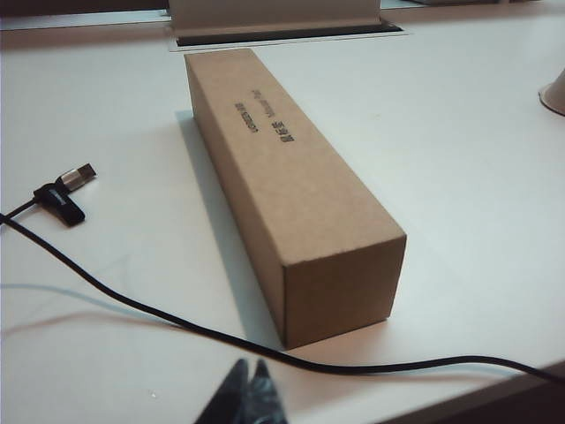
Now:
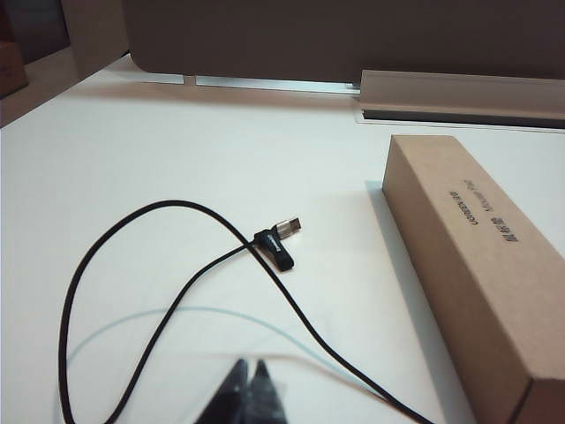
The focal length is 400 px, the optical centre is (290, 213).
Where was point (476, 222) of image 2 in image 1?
[256, 129]
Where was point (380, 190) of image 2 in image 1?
[192, 118]
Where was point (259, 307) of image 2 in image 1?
[41, 272]
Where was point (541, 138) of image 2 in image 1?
[353, 44]
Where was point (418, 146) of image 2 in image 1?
[210, 62]
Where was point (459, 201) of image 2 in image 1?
[243, 112]
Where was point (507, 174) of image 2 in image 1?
[319, 83]
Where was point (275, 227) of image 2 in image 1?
[60, 179]
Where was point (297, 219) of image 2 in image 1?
[87, 165]
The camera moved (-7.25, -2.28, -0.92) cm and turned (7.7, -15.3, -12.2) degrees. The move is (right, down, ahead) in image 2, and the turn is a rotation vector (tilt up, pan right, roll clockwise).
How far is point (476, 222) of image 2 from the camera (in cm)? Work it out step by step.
Same point in image 1: (256, 129)
Lens distortion: small
With the camera's turn undone = (256, 129) rotated by (-7.7, 15.3, 12.2) degrees = (376, 189)
Parallax in x = 376 - 476 = -100 px
Pixels from centre = 376 - 290 = 86 px
Depth = (focal length · move right - pixels from centre · move ahead) / parallax = (400 · (-7.25) - 86 · (-0.92)) / (-100) = (-2900 - (-79.12)) / (-100) = -2820.88 / (-100) = 28.2 cm
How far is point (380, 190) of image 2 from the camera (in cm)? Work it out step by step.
Same point in image 1: (192, 118)
Lens distortion: small
With the camera's turn undone = (192, 118) rotated by (-7.7, 15.3, 12.2) degrees = (317, 168)
Parallax in x = 317 - 380 = -63 px
Pixels from centre = 317 - 290 = 27 px
Depth = (focal length · move right - pixels from centre · move ahead) / parallax = (400 · (-7.25) - 27 · (-0.92)) / (-63) = (-2900 - (-24.84)) / (-63) = -2875.16 / (-63) = 45.6 cm
